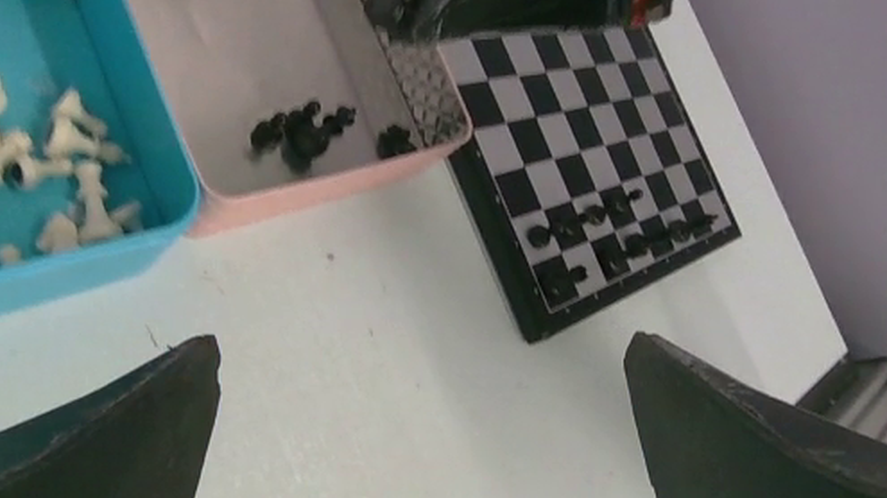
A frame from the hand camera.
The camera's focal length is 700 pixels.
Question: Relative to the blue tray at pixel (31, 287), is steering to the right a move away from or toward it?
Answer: away from

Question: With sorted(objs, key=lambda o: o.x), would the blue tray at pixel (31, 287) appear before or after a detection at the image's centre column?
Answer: before

